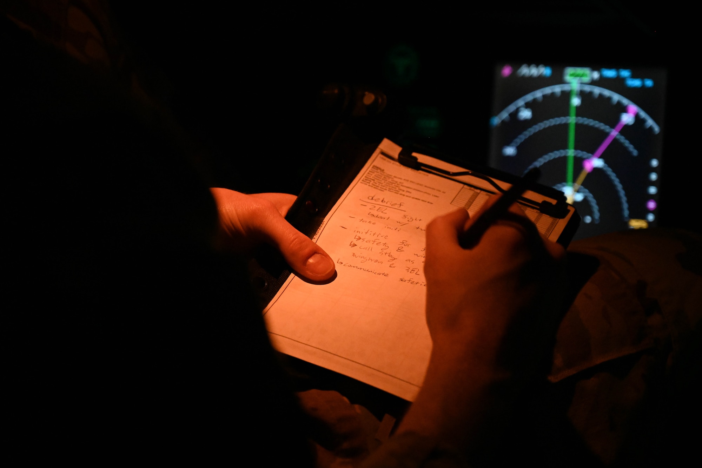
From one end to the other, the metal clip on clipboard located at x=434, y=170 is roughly 18.7cm.
